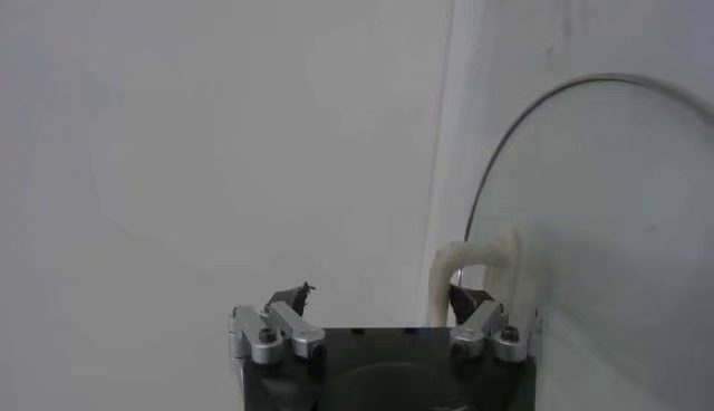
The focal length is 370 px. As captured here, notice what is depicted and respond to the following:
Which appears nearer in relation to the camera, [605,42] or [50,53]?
[605,42]

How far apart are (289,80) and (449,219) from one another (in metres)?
0.303

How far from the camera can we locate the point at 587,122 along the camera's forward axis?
20.4 centimetres

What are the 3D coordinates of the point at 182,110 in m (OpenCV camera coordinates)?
(-0.256, -0.141, 0.531)

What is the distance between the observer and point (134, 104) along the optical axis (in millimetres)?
524

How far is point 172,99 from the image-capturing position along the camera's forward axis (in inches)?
20.74

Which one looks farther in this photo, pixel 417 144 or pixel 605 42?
pixel 417 144

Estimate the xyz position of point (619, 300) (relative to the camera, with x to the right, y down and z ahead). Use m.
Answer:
(0.119, 0.043, 0.166)

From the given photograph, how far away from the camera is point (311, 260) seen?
0.593 meters

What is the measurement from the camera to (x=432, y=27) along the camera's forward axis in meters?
0.526

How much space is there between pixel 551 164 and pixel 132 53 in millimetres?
554

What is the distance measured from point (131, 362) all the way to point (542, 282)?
65.8 cm

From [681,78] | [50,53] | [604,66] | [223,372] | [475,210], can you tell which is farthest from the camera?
[223,372]

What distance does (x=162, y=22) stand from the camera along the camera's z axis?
0.505m

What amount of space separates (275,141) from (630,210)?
0.470 meters

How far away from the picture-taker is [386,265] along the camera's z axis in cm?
60.0

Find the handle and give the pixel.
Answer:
(480, 258)

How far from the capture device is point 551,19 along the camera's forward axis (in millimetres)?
248
